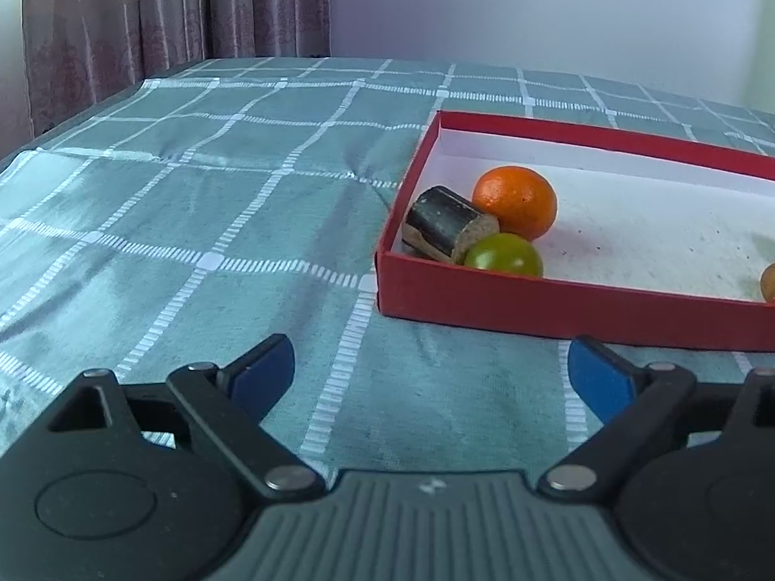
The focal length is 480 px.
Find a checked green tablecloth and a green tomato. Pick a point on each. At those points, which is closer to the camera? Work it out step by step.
Checked green tablecloth: pixel (188, 215), depth ≈ 26.2 cm
Green tomato: pixel (502, 254), depth ≈ 19.5 cm
Depths: 19.5 < 26.2
Answer: green tomato
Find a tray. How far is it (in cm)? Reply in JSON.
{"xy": [625, 315], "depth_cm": 17.9}
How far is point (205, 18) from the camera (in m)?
0.864
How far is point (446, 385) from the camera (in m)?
0.172
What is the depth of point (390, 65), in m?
0.607
